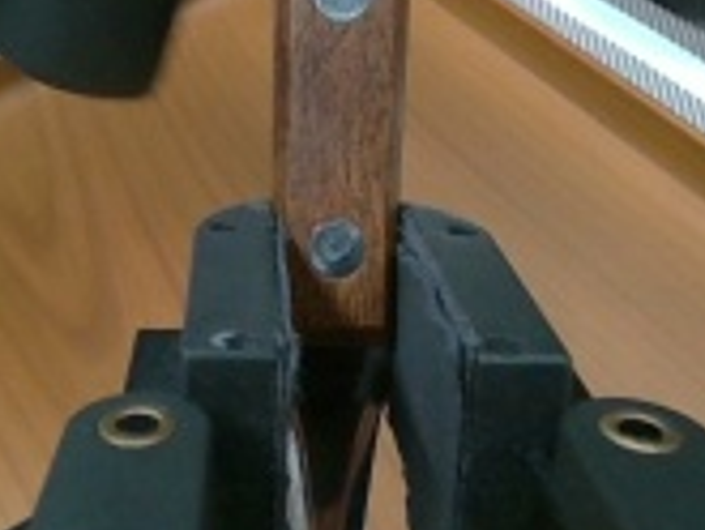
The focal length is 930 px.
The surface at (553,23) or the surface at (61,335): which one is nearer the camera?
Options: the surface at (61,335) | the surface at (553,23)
the surface at (61,335)
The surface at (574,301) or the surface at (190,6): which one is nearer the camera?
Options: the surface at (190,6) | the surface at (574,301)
the surface at (574,301)
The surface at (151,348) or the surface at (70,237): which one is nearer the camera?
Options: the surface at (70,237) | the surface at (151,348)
the surface at (151,348)
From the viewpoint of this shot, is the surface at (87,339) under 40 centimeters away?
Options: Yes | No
Yes
